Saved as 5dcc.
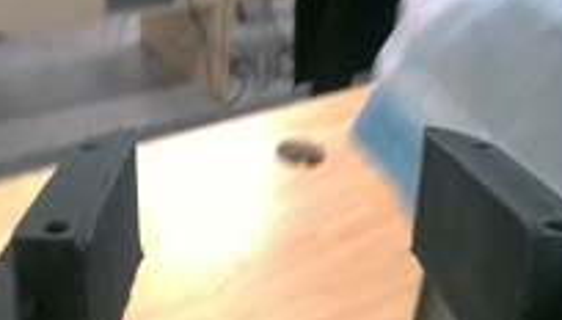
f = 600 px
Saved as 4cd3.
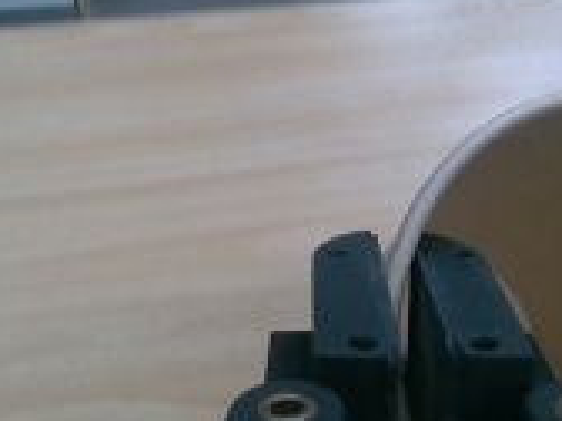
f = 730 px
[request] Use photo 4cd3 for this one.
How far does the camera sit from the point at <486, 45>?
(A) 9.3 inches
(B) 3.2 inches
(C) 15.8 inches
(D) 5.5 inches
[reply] (C)
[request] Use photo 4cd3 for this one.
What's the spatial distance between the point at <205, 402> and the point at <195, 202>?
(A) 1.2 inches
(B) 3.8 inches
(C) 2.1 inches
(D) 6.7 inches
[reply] (B)
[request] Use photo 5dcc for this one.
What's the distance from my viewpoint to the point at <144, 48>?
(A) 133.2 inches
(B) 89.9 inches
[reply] (B)
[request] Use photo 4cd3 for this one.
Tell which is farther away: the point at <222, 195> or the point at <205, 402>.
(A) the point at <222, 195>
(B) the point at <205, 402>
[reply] (A)
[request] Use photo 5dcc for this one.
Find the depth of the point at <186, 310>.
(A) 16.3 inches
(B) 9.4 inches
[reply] (A)
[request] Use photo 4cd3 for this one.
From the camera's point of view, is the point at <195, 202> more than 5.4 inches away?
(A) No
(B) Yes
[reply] (B)
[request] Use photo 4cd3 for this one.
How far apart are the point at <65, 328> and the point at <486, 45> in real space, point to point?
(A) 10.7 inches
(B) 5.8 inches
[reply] (A)
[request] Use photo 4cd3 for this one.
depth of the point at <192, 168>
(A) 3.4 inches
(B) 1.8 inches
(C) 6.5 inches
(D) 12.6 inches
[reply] (D)
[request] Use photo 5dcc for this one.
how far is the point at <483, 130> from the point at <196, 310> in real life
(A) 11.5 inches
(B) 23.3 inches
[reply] (A)
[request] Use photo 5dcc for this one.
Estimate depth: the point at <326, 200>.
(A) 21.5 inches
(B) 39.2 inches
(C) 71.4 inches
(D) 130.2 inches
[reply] (A)
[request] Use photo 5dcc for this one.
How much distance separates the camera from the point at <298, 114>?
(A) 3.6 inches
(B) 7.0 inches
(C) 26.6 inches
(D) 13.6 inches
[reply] (C)
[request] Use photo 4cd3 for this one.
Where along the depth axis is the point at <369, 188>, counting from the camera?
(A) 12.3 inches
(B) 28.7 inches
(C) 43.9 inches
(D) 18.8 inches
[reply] (A)
